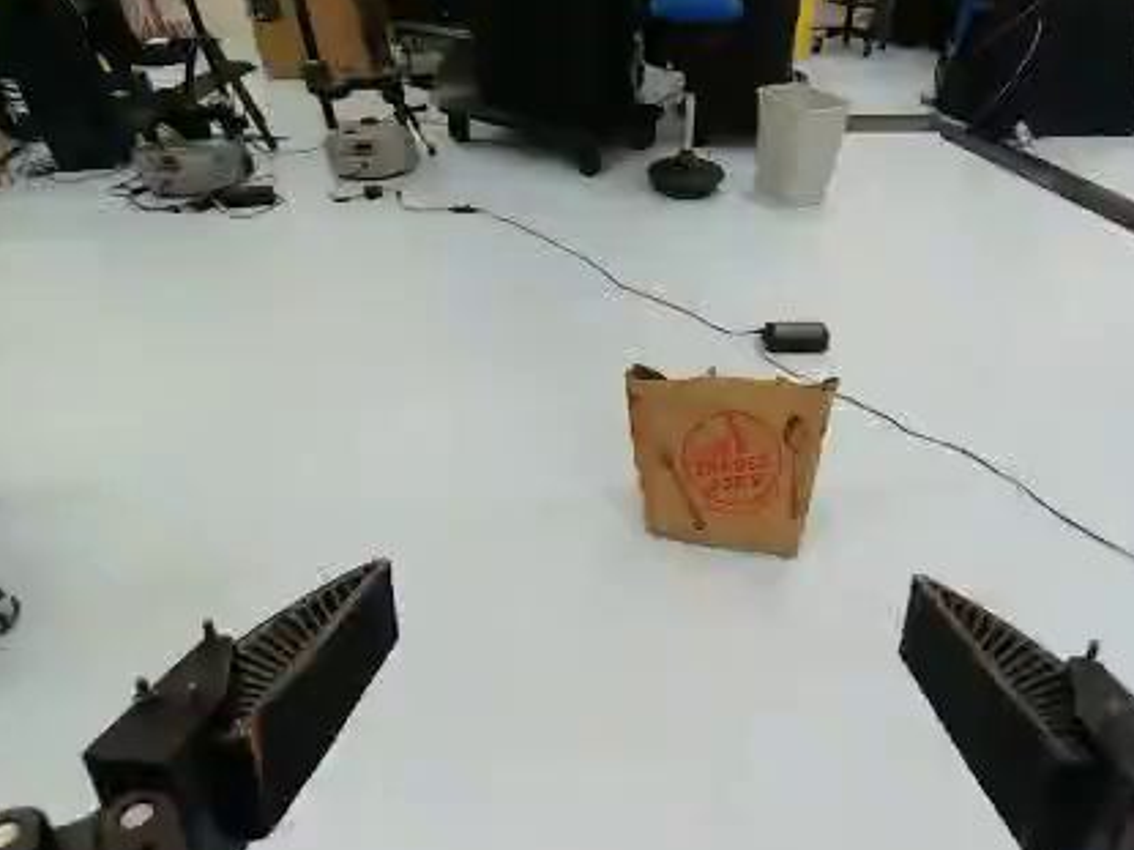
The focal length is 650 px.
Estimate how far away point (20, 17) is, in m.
2.390
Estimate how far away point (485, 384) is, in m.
1.667
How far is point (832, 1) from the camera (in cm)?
561.8
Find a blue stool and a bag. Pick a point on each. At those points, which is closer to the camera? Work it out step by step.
Blue stool: pixel (692, 4), depth ≈ 205.6 cm
Bag: pixel (733, 463), depth ≈ 120.3 cm
Depths: 120.3 < 205.6
Answer: bag
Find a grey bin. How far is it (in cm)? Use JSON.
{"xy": [801, 143], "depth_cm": 243.3}
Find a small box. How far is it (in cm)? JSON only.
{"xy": [796, 334], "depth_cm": 179.4}
